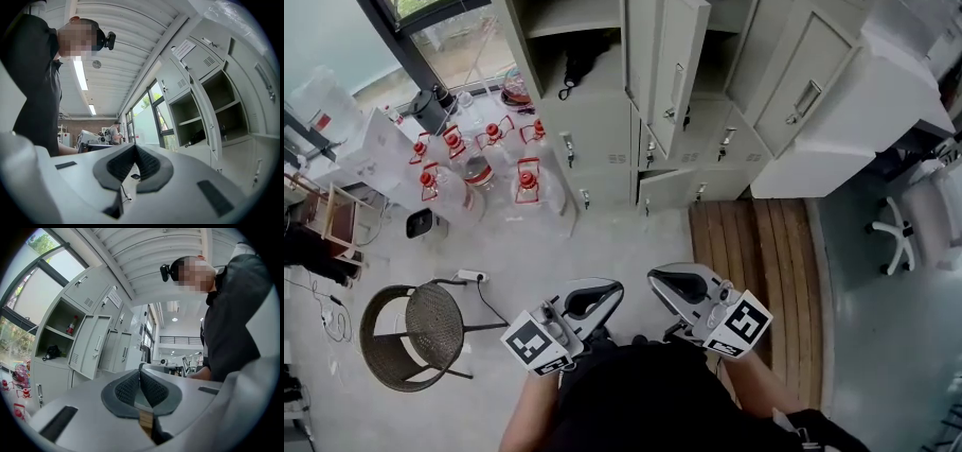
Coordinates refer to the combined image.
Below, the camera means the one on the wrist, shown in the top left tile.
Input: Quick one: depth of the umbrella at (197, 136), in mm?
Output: Roughly 463 mm.
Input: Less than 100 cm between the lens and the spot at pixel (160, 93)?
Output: Nope.
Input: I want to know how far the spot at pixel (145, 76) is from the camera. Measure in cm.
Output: Roughly 185.3 cm.
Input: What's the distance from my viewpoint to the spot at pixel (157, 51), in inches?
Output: Roughly 47.1 in.
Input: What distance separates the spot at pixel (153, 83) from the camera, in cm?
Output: Roughly 204.1 cm.
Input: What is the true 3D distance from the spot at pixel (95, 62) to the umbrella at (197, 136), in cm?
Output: Roughly 194.1 cm.
